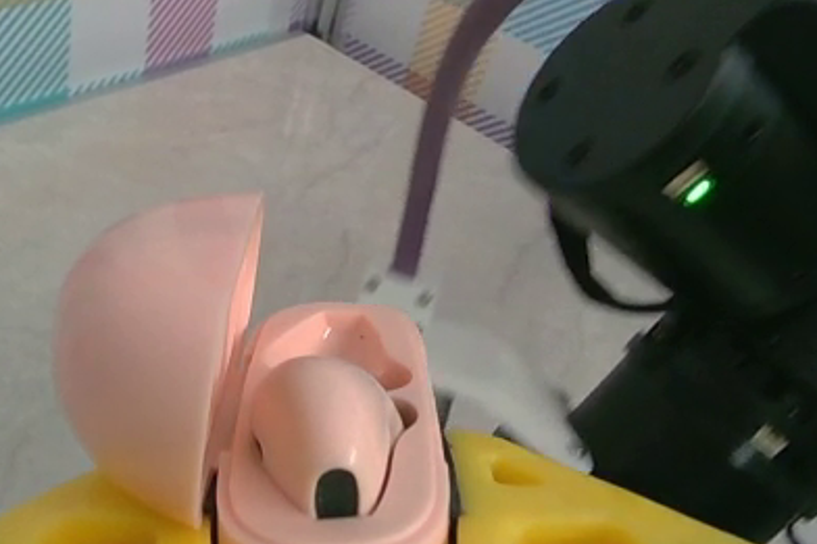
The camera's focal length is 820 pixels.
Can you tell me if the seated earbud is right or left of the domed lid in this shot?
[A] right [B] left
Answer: [A] right
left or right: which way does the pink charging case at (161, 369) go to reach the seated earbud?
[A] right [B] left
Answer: [A] right
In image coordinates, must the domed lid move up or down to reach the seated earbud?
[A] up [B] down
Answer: [B] down
